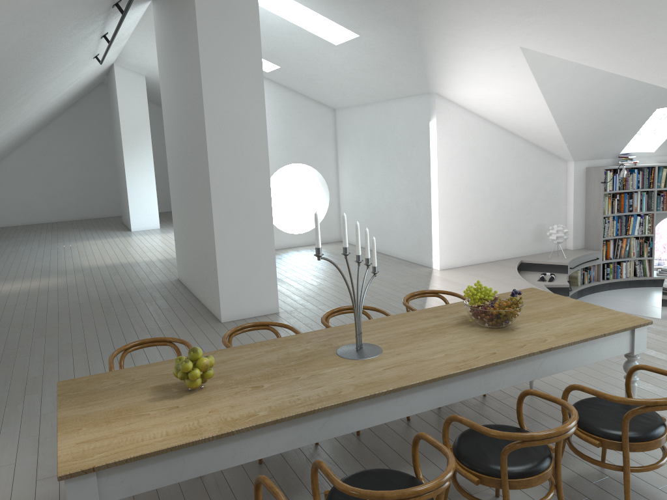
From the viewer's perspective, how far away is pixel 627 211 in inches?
377

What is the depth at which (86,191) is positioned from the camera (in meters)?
17.8

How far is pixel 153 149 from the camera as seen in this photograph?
60.8 ft

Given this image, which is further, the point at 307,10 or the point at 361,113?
the point at 361,113

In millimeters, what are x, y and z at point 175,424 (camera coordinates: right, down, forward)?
(-693, 844, 2535)

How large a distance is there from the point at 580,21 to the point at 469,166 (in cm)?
372

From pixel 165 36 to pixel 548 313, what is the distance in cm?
624

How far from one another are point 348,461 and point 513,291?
1486 millimetres

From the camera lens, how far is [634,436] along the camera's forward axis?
2857 mm

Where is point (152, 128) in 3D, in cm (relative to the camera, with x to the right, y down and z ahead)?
(-578, -333, 1846)

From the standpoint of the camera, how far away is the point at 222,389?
2878mm

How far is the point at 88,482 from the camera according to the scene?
2.25 meters

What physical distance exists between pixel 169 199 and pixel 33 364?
13.8 m

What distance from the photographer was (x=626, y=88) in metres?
7.54

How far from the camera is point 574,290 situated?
9145 millimetres

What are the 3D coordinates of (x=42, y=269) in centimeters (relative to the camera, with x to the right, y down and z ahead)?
(-520, 65, 1033)

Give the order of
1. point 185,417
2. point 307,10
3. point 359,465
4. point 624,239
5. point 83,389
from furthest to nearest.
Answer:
point 624,239 > point 307,10 > point 359,465 > point 83,389 > point 185,417

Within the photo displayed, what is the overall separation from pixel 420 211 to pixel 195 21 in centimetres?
443

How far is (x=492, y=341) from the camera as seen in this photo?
132 inches

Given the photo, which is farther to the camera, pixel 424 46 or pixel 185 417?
pixel 424 46

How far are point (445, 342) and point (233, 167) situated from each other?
384 centimetres

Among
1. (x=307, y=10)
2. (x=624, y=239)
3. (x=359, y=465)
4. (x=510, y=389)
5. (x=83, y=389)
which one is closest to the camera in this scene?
(x=83, y=389)

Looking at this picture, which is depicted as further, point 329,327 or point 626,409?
point 329,327
